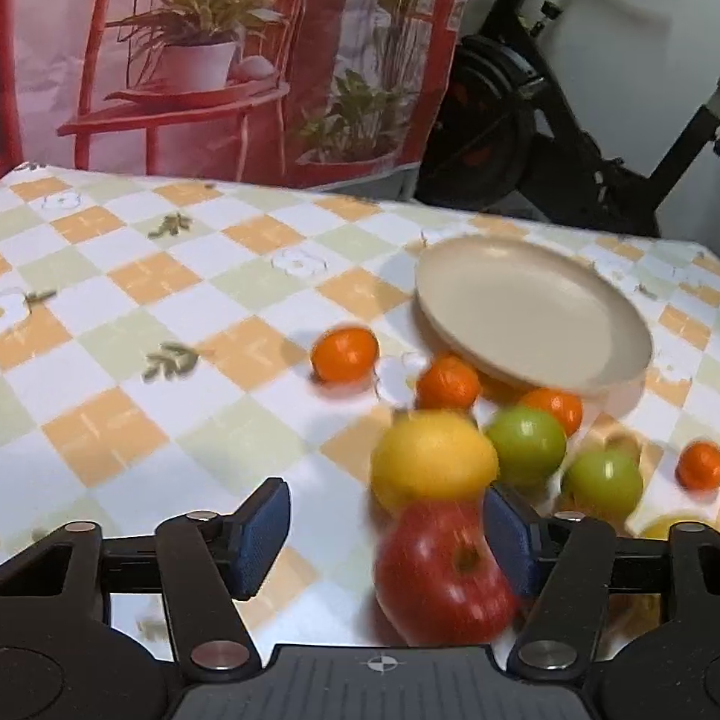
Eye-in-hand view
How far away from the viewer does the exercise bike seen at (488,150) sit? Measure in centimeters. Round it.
141 centimeters
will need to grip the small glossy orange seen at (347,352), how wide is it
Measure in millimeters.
42 millimeters
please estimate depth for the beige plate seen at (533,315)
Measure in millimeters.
440 millimeters
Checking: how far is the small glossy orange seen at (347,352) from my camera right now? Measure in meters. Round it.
0.33 meters
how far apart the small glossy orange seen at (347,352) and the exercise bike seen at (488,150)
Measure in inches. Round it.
49 inches
